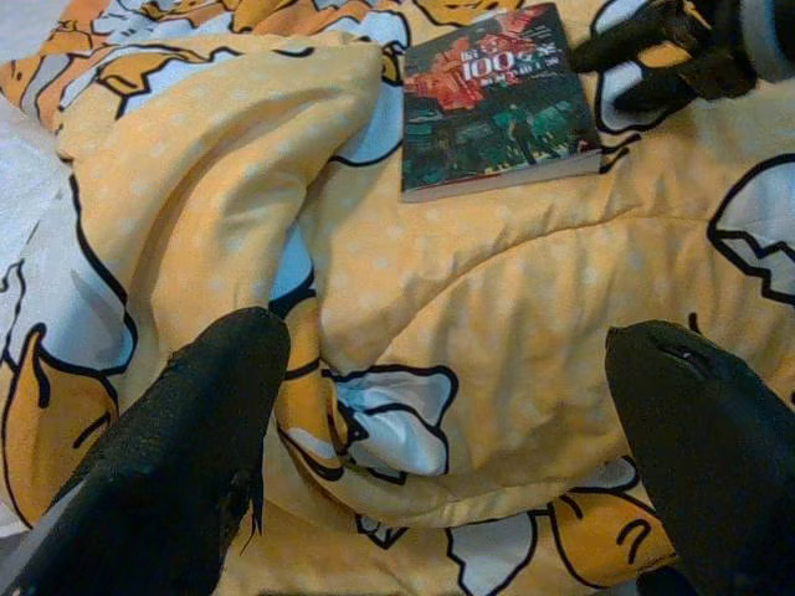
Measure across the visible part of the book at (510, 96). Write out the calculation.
Real size ≈ 13.7 cm
Endpoints: (404, 115), (580, 85)
Size in pixels = √((580 − 404)² + (115 − 85)²) = 179 px
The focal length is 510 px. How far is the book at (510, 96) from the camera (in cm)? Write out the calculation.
Distance from the camera = focal length × real size / size in pixels = 510 × 13.7 / 179 = 39.0 cm
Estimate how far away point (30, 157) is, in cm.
57.1
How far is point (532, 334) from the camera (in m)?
0.338
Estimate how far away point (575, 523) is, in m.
0.504
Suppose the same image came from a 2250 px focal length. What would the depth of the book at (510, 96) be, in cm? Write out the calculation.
Distance from the camera = focal length × real size / size in pixels = 2250 × 13.7 / 179 = 172.2 cm
